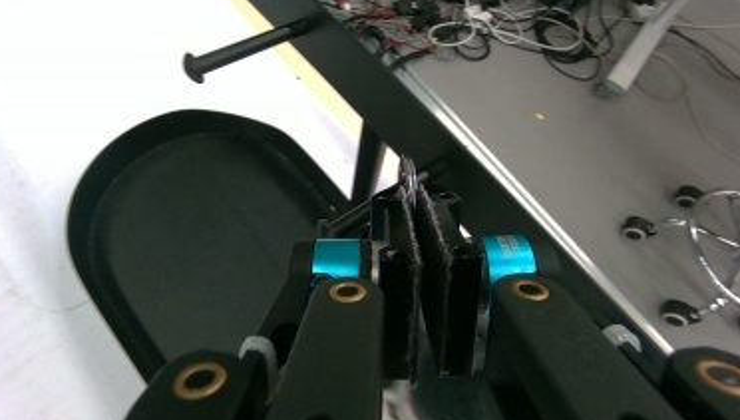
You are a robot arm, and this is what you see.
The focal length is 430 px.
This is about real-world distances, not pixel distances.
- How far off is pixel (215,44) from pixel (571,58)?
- The actual distance between pixel (571,58) and pixel (215,44) is close to 54.5 in.
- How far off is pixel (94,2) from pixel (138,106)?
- The actual distance between pixel (138,106) and pixel (94,2) is close to 4.7 in.
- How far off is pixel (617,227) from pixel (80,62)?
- The actual distance between pixel (80,62) and pixel (617,227) is close to 48.5 in.
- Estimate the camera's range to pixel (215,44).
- The distance between the lens and pixel (215,44) is 14.4 in.
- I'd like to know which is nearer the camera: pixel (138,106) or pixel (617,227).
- Of pixel (138,106) and pixel (617,227), nearest the camera position is pixel (138,106).
